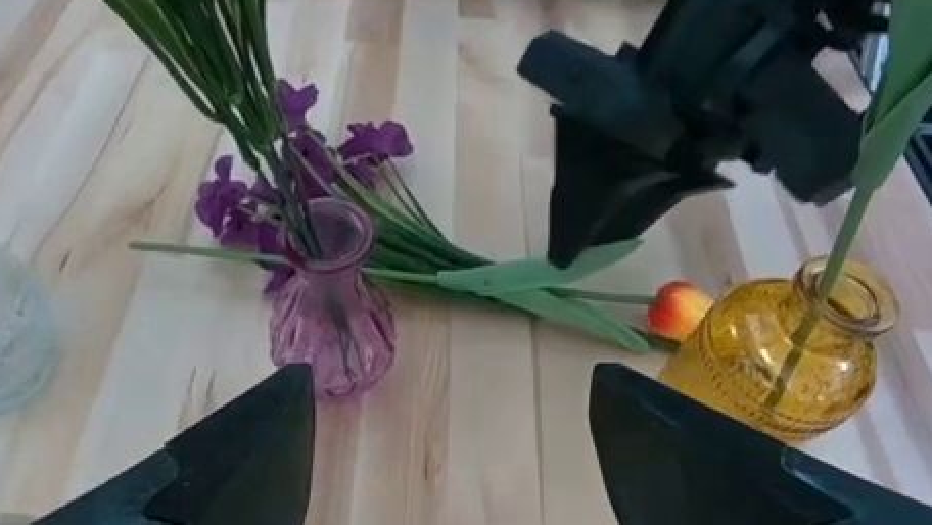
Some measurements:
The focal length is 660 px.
[request] When the green leaf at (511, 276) is pulled away from the purple flower at (219, 195), which side of the green leaf goes last, left or right?
[A] left [B] right
[reply] [A] left
[request] Counting pixel rows from the top of the image, which of the purple flower at (219, 195) or the green leaf has the higher row index?
[A] the green leaf [B] the purple flower
[reply] [A] the green leaf
[request] Sweeping the purple flower at (219, 195) closer to the green leaf: fingers go on which side of the purple flower at (219, 195), left or right, in the camera view?
[A] right [B] left
[reply] [B] left
[request] If the image were displayed upside down on a monitor, which of the green leaf or the purple flower at (219, 195) would a viewer see further up the screen?
[A] the green leaf [B] the purple flower
[reply] [A] the green leaf
